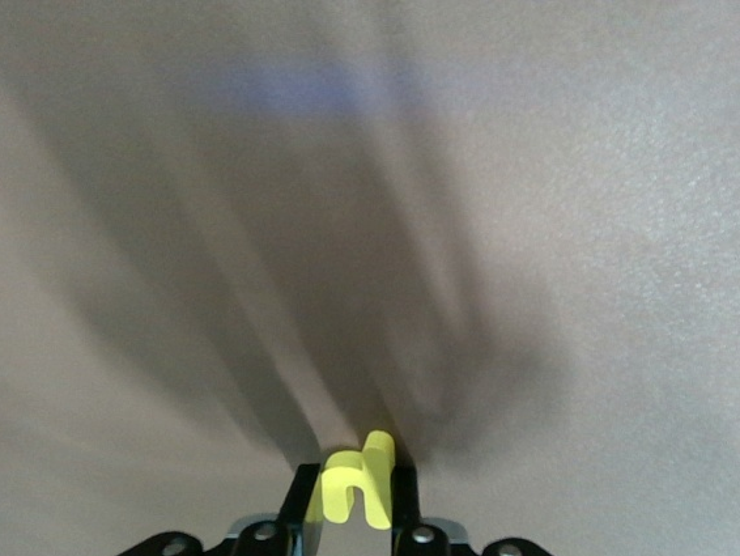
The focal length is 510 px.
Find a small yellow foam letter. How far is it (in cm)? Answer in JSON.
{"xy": [362, 470], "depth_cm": 14.5}
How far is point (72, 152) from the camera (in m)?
0.13
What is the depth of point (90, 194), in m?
0.13
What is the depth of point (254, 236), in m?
0.13
